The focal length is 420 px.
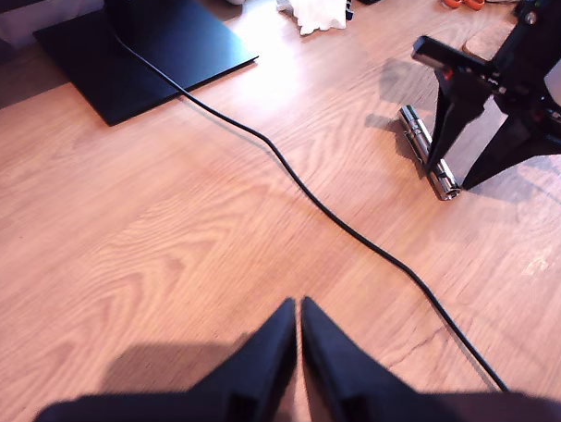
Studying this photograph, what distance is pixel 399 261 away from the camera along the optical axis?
1.083 ft

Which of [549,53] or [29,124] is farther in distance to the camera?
[29,124]

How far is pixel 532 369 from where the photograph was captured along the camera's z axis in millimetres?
287

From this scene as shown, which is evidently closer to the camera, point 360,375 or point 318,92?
point 360,375

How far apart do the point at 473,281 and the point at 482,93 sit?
0.467 ft

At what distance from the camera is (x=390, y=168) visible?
0.392 metres

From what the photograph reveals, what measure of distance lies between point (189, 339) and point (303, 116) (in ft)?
0.814

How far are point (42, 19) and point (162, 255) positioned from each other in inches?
13.18

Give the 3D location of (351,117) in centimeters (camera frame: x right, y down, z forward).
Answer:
(7.3, -9.7, 43.2)

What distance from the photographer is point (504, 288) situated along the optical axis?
323mm

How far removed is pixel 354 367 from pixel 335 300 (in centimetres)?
23.0

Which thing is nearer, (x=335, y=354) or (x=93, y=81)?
(x=335, y=354)

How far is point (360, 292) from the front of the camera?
1.037ft

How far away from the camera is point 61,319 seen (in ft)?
0.965

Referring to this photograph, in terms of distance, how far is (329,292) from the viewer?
0.315 m

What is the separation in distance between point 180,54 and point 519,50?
33.2 centimetres

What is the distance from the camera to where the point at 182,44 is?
0.476 metres

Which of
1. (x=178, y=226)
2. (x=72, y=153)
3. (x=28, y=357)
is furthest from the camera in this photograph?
(x=72, y=153)

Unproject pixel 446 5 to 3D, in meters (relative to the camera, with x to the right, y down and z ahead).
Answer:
(0.223, -0.276, 0.567)

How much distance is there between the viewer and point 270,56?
484mm

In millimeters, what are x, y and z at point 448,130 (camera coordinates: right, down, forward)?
(134, -65, 334)

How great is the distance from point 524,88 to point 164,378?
0.319 metres

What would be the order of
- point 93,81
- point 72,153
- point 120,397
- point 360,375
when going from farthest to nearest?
1. point 93,81
2. point 72,153
3. point 360,375
4. point 120,397
